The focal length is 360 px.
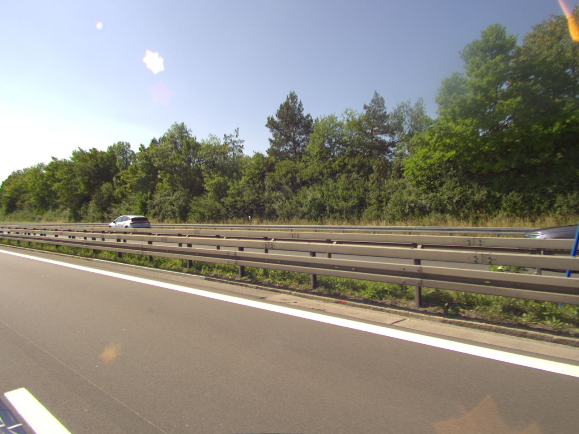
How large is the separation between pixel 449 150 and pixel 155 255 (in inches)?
742

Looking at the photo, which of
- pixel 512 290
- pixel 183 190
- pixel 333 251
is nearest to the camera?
pixel 512 290

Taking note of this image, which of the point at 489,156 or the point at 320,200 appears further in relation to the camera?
the point at 320,200

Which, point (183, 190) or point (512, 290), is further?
point (183, 190)

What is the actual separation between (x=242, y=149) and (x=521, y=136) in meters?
30.1

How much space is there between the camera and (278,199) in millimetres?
32174

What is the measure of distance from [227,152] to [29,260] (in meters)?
28.3

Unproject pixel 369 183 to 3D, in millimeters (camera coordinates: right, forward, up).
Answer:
(6031, 27686, 2464)

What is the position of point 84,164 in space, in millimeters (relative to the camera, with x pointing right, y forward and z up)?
(-33311, 57042, 8295)

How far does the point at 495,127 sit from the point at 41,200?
86.5 metres

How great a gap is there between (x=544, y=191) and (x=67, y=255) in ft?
79.1

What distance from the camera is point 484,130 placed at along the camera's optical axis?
2472cm

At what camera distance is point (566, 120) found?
1937 cm

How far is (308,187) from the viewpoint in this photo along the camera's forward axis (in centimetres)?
3106

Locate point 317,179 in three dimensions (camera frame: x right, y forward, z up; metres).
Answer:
(2.36, 31.24, 3.11)

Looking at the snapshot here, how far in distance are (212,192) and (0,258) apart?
23.3 metres

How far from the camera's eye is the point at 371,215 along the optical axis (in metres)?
25.8

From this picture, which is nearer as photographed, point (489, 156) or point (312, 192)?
point (489, 156)

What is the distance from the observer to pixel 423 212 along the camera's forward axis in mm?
24005

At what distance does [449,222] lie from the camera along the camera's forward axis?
2188cm

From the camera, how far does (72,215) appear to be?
201 ft

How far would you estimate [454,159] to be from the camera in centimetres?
2265

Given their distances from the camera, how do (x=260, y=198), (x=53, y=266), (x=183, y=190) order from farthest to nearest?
(x=183, y=190) → (x=260, y=198) → (x=53, y=266)
